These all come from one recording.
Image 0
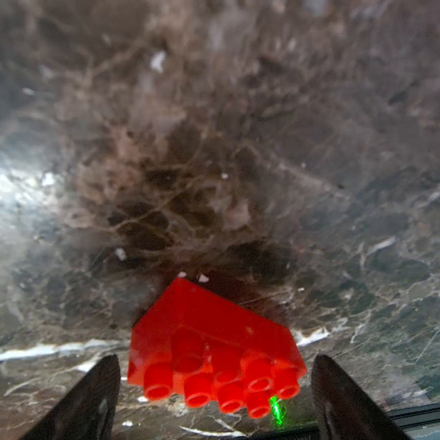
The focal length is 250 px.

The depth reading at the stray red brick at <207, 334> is 8.0 centimetres.
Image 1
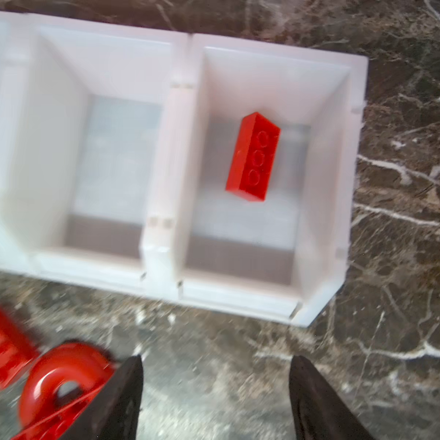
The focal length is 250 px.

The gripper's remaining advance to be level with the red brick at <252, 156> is 14.9 centimetres.
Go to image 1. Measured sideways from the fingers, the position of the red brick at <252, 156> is 3.1 centimetres to the right.
